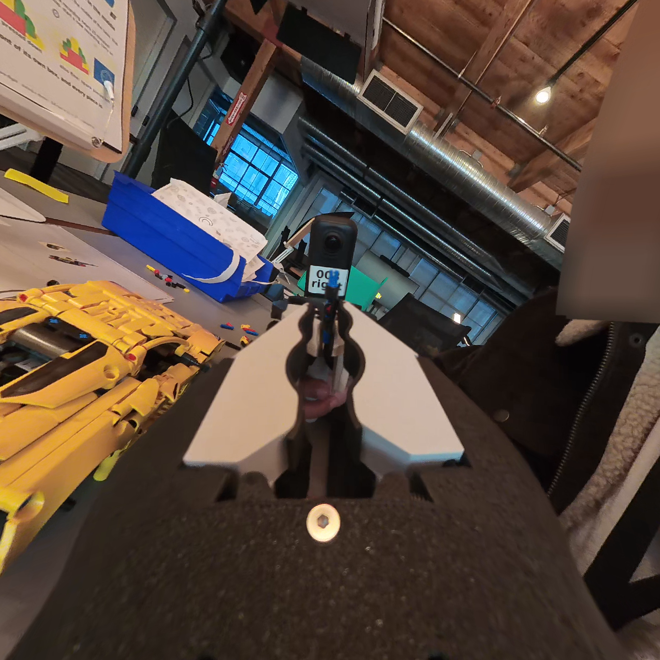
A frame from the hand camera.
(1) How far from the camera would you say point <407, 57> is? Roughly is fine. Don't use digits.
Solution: three hundred twenty-five centimetres
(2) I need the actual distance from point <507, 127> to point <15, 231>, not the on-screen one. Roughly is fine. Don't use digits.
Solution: four hundred forty-three centimetres
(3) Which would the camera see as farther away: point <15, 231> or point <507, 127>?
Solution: point <507, 127>
